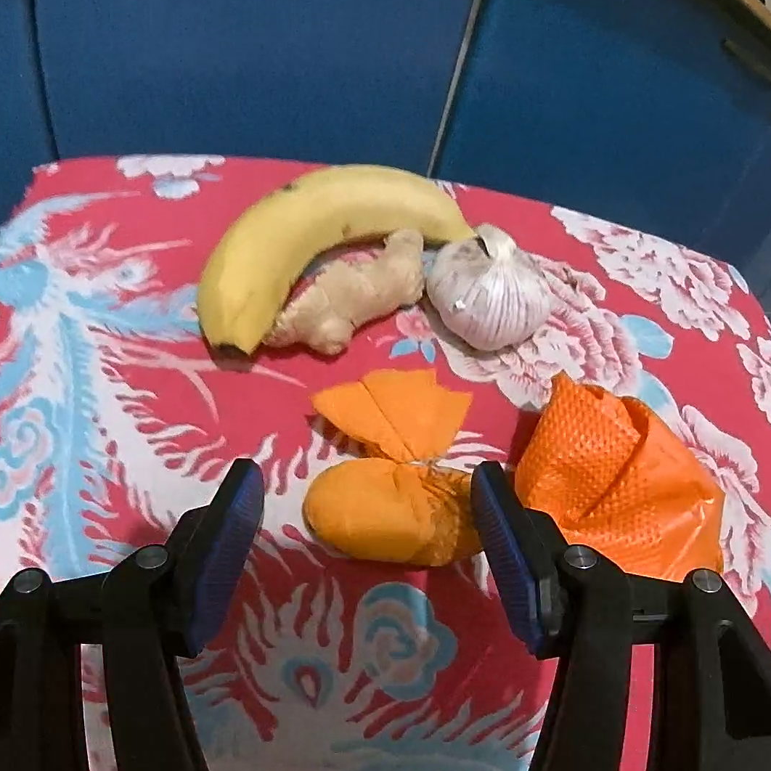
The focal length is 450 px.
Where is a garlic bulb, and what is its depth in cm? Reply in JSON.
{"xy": [487, 295], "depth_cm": 17.1}
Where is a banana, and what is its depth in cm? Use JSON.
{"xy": [308, 226], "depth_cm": 18.3}
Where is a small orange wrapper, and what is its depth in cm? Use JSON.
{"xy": [381, 496], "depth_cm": 12.1}
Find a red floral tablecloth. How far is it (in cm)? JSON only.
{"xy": [41, 407], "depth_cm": 13.9}
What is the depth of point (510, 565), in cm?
8.2
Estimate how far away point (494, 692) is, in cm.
10.7
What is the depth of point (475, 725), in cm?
9.9
